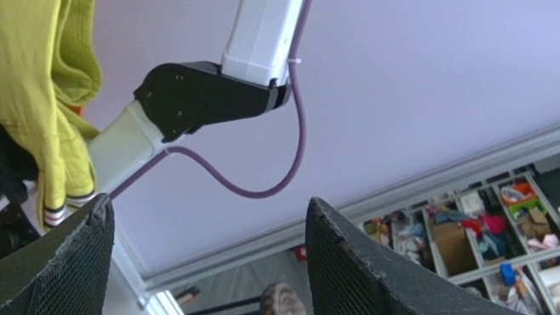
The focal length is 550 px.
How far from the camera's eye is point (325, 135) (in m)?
0.85

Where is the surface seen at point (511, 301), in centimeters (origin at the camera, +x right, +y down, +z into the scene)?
(188.8, 119.0, 488.8)

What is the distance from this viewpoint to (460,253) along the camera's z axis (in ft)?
18.55

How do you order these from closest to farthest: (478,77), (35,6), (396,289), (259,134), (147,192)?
(396,289) → (35,6) → (478,77) → (259,134) → (147,192)

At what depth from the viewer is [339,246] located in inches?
4.38

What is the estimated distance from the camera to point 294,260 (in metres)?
4.25

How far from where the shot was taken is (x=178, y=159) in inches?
35.09

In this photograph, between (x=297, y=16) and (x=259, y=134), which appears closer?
(x=297, y=16)

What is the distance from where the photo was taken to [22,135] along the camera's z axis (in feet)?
1.38

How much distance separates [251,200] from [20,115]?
53.6 cm

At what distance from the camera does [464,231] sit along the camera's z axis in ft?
19.30

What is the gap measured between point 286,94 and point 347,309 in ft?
1.49

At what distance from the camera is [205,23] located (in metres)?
0.79

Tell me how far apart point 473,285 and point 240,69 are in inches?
202.73

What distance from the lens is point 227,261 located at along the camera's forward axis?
945 mm

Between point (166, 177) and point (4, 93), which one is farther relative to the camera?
point (166, 177)

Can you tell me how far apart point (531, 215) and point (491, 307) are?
19.714ft

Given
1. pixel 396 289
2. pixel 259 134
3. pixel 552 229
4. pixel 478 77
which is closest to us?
pixel 396 289

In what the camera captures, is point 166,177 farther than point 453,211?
No

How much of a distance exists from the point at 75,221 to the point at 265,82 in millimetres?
382

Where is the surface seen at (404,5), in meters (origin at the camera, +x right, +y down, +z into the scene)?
(0.164, -0.205, 0.758)

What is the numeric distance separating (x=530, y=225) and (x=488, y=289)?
847mm

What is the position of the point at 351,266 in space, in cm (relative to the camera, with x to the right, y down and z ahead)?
(1.2, 1.9, 10.1)
